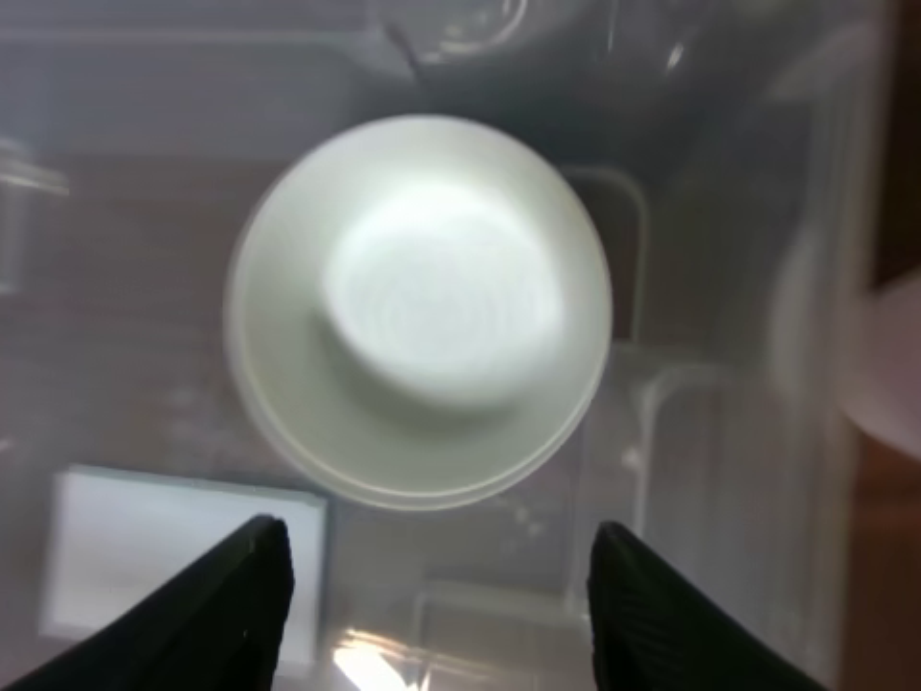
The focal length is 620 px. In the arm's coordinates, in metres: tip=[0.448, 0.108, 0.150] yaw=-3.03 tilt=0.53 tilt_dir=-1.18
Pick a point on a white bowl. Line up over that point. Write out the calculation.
White bowl: at (419, 365)
Where the gripper would land: (482, 482)
Gap right in the image ≈ -0.024 m
Gap up in the image ≈ 0.036 m
Image right, in the arm's axes = (cos(yaw), sin(yaw)) = (cos(-3.03), sin(-3.03)) = (-0.994, -0.111)
Image up, in the arm's axes = (-sin(yaw), cos(yaw)) = (0.111, -0.994)
Move = gap right × image right + gap up × image up = -0.024 × (-0.994, -0.111) + 0.036 × (0.111, -0.994) = (0.028, -0.033) m
Target = tip + move = (0.448, 0.108) + (0.028, -0.033) = (0.476, 0.075) m
Distance to move = √(0.028² + (-0.033)²) = 0.043 m
Already lined up (within 0.02 m)? 0.043 ≥ 0.02, so no
